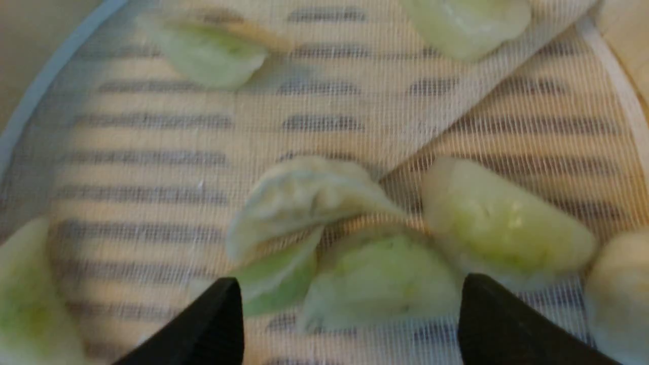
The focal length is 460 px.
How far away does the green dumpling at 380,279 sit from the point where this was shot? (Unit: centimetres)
around 13.9 cm
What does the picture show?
Several pale green and white dumplings lie on a light mesh cloth over a slotted surface, with two dark gripper fingers at the bottom edge.
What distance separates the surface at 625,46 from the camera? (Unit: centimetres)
around 14.4 cm
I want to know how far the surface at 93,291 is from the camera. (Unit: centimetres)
around 15.1 cm
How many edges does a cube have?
Twelve edges.
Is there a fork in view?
No, there isn't.
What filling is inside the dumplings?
The photo can't show what's inside them.
